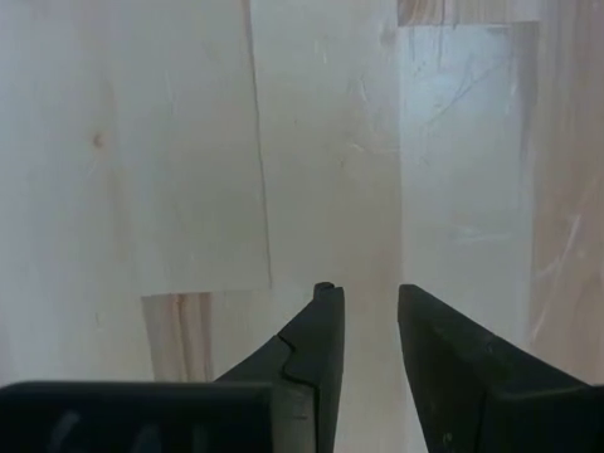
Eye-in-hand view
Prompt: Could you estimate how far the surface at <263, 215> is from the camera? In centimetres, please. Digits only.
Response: 13.3

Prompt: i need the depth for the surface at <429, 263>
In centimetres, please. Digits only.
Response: 13.3

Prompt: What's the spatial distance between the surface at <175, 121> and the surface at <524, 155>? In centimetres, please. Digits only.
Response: 11.0

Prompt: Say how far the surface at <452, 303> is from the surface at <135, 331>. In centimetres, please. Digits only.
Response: 10.7

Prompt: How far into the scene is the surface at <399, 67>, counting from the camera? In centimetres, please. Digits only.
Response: 12.3

